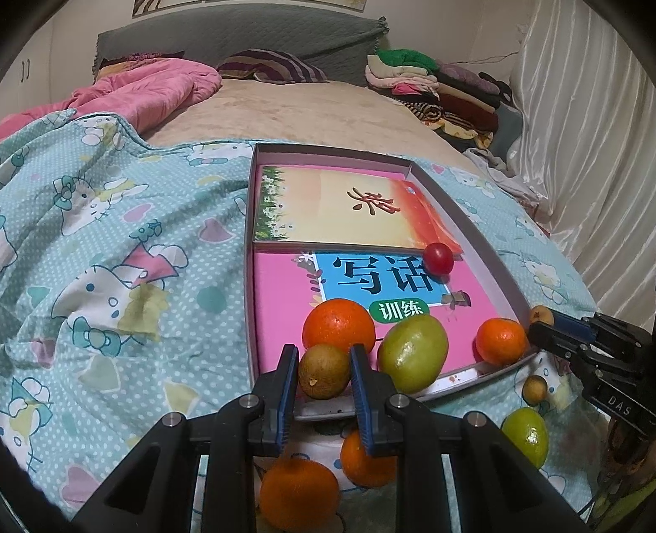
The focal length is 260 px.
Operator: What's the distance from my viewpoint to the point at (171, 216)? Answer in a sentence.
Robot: The point at (171, 216) sits about 18.5 centimetres away.
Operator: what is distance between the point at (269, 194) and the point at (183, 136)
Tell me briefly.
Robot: Approximately 28.2 centimetres.
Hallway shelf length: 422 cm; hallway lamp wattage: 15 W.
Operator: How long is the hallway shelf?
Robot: 422 cm
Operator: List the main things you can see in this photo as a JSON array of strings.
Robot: ["bed", "patterned blue blanket", "pink bedding", "striped pillow", "grey headboard", "stack of folded clothes", "curtain", "shallow box", "orange fruits", "green fruits", "brown fruits", "small red fruit", "black grippers"]
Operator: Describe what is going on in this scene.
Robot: A shallow box with colourful printed panels lies on a bed covered with a light blue cartoon blanket, and orange, green, brown and red fruits are in and around it. Black grippers reach in from the bottom and right edges. Behind are a pink cover, a pillow, a grey headboard, a stack of folded clothes and a pale curtain.
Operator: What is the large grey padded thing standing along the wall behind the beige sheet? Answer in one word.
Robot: Headboard
